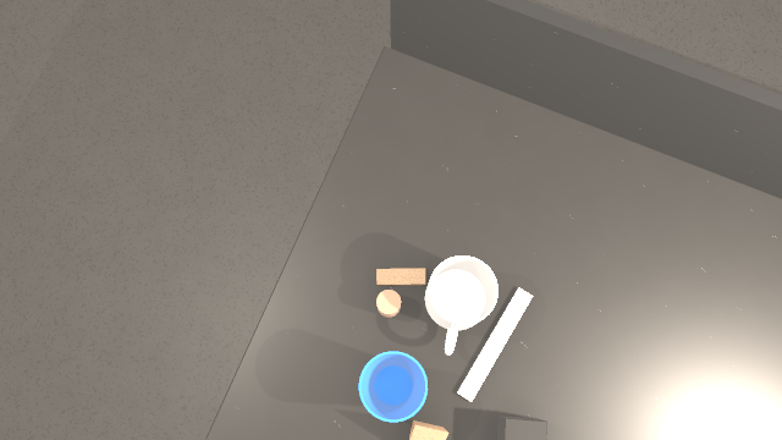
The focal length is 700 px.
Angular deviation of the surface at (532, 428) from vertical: 90°
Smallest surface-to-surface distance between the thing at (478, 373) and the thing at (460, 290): 22 mm
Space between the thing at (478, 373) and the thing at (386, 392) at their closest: 56 mm
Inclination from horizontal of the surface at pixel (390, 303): 1°
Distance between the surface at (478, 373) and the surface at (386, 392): 126 mm
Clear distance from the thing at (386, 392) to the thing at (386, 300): 57 mm
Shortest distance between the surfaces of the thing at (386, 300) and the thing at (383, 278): 11 mm
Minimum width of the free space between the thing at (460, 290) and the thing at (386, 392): 42 mm
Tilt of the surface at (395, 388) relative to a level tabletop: 0°
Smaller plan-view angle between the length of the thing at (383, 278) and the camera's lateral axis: 1°
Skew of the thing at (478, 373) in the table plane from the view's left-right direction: 58°
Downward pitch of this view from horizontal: 77°
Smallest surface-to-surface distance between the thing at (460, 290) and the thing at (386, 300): 34 mm
